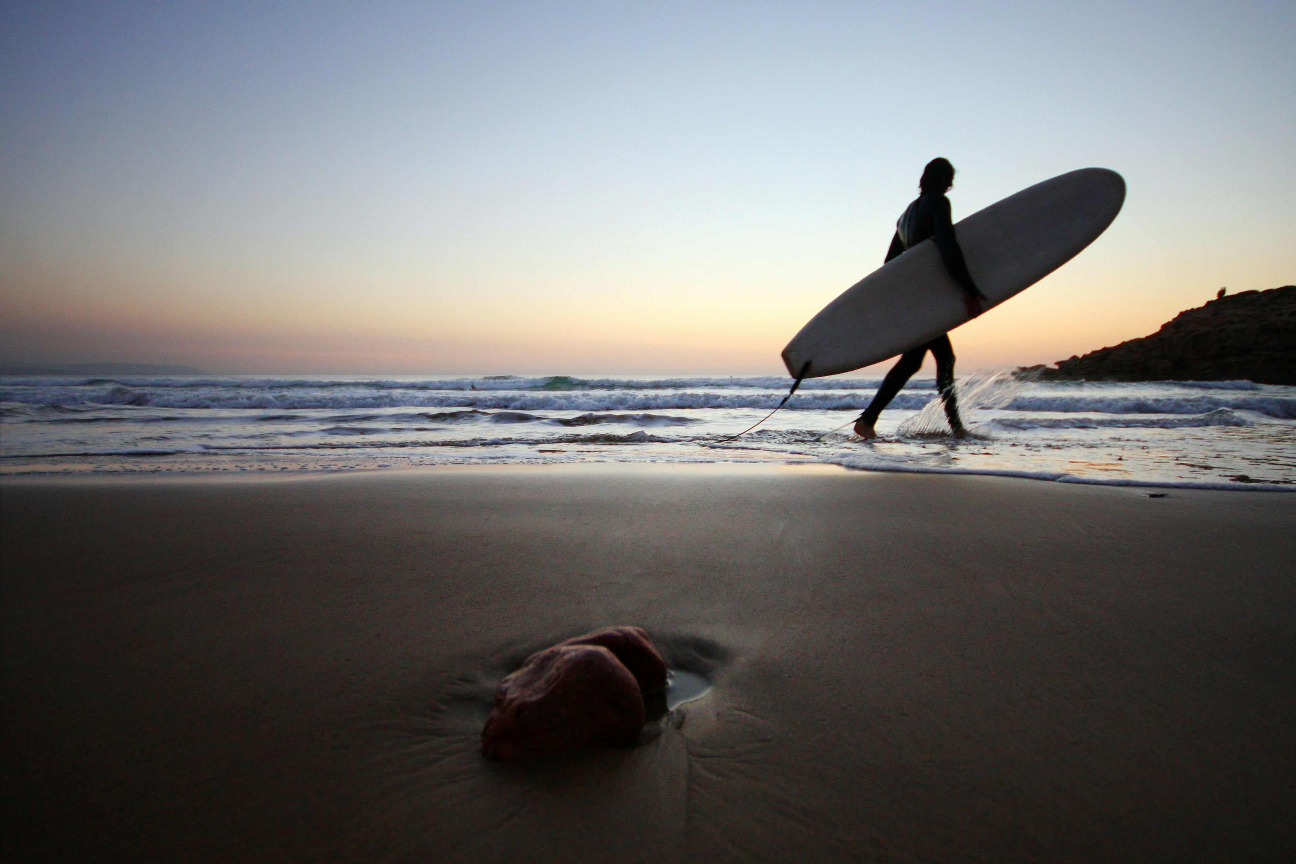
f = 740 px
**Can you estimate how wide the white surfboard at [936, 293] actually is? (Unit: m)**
The white surfboard at [936, 293] is approximately 0.52 m in width.

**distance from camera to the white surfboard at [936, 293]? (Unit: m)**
The photo places the white surfboard at [936, 293] at a depth of 4.36 m.

